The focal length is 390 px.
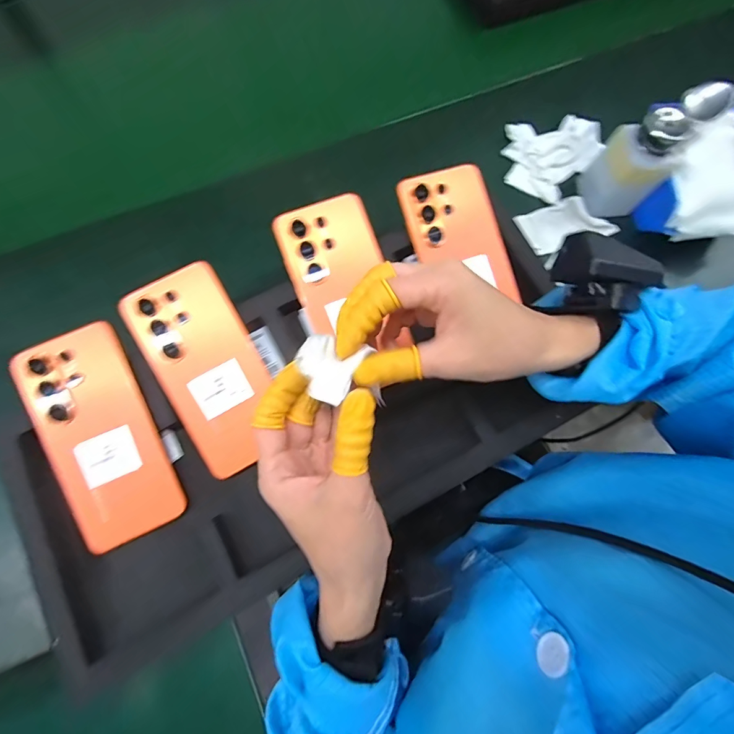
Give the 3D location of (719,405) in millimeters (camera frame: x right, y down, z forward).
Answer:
(239, 26, 263)

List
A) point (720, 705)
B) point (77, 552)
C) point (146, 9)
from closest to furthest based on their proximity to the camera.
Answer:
point (720, 705) < point (77, 552) < point (146, 9)

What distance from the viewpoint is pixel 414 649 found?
0.925ft

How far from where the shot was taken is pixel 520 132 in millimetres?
448

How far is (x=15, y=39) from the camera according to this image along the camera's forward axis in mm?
577

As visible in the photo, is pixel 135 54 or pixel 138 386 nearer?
pixel 138 386

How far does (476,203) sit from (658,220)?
8.03 inches

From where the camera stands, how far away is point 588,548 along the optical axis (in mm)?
242

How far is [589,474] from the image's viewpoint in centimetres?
30.4

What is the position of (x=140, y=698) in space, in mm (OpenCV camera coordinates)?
(-307, 450, 528)

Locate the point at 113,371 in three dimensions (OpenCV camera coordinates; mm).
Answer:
(-206, 3, 315)

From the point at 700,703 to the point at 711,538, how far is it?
0.093 m

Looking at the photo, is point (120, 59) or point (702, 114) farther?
point (120, 59)

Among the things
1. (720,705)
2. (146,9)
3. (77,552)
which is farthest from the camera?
(146,9)

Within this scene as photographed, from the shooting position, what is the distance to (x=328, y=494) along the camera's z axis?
21.3 centimetres

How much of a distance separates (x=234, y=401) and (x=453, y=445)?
187 millimetres

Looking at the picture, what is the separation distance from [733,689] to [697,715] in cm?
1.7

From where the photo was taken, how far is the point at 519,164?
1.451 feet

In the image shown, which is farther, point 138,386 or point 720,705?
point 138,386

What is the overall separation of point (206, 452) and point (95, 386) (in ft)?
0.336

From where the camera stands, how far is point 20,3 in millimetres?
568

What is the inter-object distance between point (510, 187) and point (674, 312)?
0.251 m

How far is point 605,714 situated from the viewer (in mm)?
173
